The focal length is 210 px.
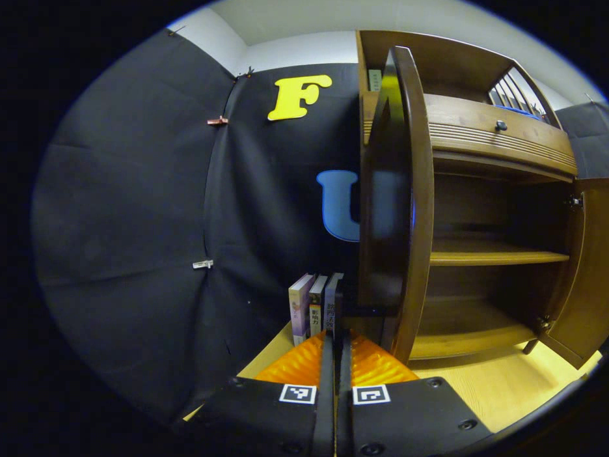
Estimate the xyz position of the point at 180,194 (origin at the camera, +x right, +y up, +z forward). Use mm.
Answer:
(-477, 146, 683)

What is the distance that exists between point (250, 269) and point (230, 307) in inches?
9.76

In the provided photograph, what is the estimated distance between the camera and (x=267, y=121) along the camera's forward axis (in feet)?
2.691

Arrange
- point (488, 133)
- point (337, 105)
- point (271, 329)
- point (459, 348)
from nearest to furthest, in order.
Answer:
point (488, 133), point (459, 348), point (337, 105), point (271, 329)

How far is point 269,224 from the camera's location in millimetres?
853

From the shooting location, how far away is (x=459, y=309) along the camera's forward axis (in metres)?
0.519

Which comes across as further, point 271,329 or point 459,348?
point 271,329

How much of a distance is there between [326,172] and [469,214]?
556mm

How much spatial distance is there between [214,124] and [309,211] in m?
0.642

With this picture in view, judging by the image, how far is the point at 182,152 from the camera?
0.665 m

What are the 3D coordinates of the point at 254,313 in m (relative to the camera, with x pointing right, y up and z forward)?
(-0.260, -0.461, 0.918)

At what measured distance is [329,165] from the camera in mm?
772

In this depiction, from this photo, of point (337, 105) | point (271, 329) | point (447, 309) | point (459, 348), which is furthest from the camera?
point (271, 329)

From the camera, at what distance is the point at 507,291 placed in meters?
0.454

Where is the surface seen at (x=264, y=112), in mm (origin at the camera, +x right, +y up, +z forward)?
(-210, 604, 821)

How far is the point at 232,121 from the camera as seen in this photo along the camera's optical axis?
2.734 ft

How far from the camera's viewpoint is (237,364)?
0.844 m

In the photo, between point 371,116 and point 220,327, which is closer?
point 371,116

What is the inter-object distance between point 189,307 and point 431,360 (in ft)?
2.855

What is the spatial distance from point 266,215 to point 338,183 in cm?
32.6

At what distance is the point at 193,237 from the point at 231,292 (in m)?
0.338

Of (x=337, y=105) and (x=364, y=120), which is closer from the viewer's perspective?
(x=364, y=120)

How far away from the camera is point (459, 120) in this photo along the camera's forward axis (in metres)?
0.264
